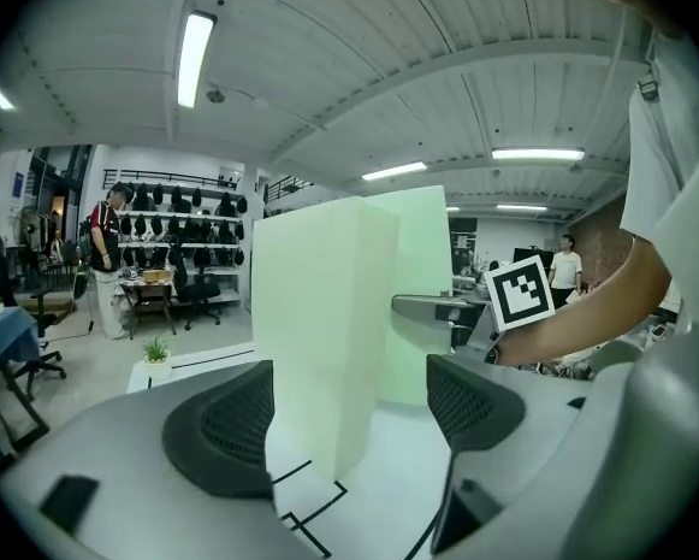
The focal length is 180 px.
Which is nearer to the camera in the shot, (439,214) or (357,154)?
(439,214)

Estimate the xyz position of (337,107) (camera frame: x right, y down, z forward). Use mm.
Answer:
(-146, -2128, 1717)

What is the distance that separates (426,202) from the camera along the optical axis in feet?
0.747

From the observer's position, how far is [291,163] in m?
3.357

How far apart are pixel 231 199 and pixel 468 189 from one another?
17.114 ft

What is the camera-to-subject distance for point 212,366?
34.6 centimetres

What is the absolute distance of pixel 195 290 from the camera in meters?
1.902

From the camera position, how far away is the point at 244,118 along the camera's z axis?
1.844 m

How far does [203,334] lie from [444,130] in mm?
4081

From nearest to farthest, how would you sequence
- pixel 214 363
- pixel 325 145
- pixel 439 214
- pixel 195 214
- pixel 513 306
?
pixel 513 306
pixel 439 214
pixel 214 363
pixel 195 214
pixel 325 145

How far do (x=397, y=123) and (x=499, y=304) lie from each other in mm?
2889

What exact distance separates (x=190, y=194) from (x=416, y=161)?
3367 millimetres

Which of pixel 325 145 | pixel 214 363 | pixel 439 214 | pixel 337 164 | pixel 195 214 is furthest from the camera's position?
pixel 337 164

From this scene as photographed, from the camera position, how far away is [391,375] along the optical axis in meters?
0.259

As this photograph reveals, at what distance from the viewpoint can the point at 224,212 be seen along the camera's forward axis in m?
2.335

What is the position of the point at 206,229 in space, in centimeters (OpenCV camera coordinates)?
(-203.8, -70.3, 213.3)

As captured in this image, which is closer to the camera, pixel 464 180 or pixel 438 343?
pixel 438 343

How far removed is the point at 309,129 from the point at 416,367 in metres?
3.035

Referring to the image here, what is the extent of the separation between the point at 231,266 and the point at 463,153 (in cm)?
438.3

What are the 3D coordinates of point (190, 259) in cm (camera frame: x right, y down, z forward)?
(-235.4, -28.2, 217.6)

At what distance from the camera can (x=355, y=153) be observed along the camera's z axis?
116.78 inches

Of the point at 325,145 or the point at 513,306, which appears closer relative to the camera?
the point at 513,306

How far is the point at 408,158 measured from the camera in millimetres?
2902
